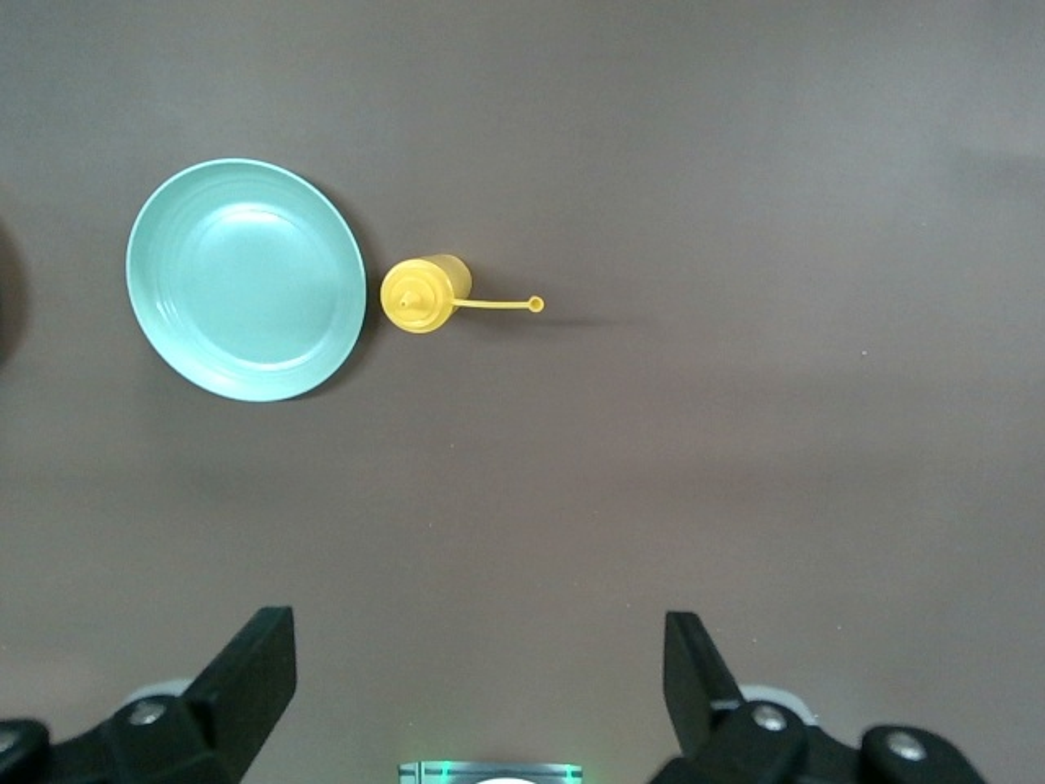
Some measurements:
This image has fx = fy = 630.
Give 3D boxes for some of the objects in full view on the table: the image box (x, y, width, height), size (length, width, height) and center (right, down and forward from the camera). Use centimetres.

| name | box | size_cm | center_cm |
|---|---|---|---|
| yellow squeeze bottle | [380, 255, 164, 78] | [10.1, 4.7, 15.9] | [-3.9, -8.1, 46.8] |
| turquoise plate | [126, 158, 240, 244] | [19.5, 19.1, 2.3] | [-23.0, -9.2, 53.6] |

